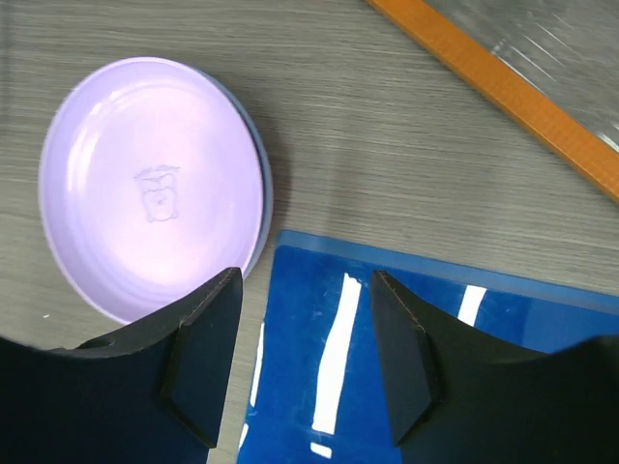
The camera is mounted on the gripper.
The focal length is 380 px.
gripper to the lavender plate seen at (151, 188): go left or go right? Left.
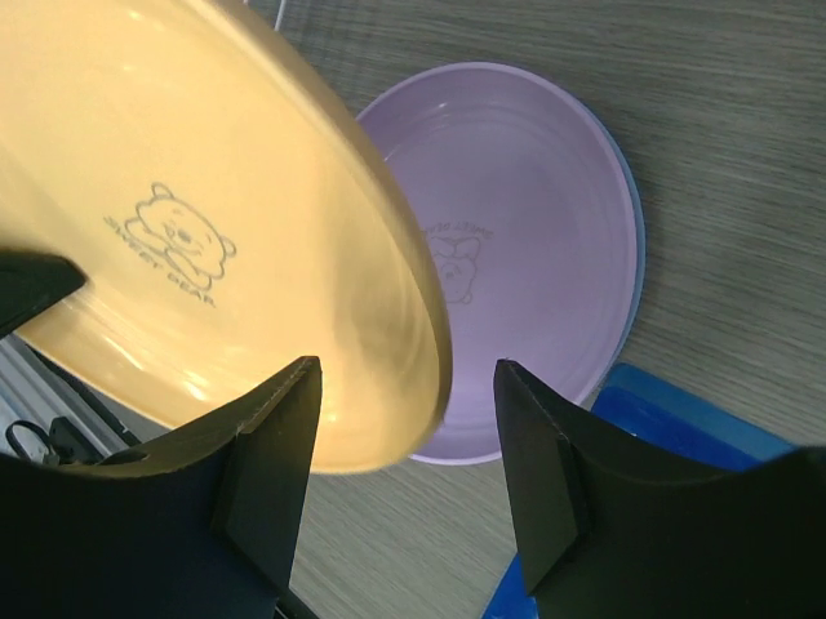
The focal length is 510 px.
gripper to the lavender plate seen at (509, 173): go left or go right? Right.
